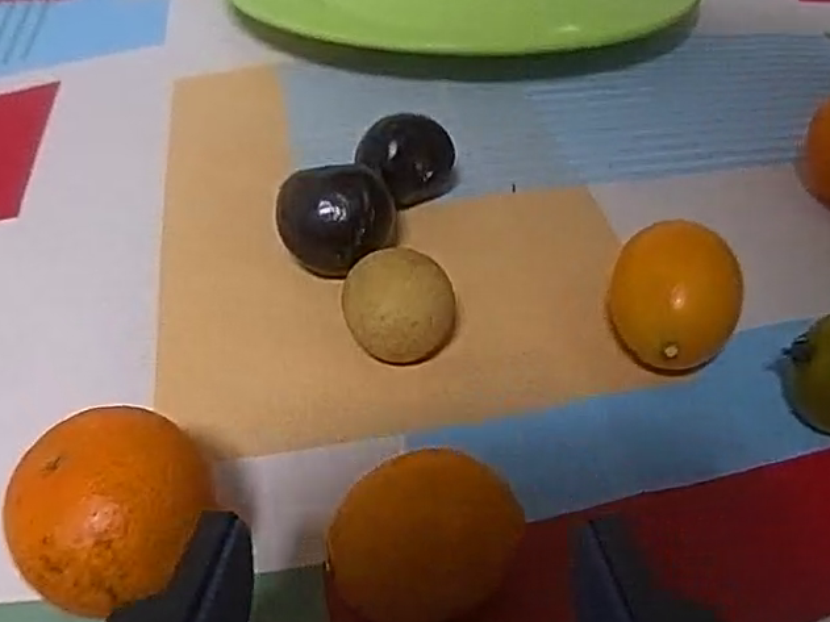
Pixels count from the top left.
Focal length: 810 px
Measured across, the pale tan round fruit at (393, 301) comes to 2.5 cm.
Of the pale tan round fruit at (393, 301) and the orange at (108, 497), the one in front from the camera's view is the orange.
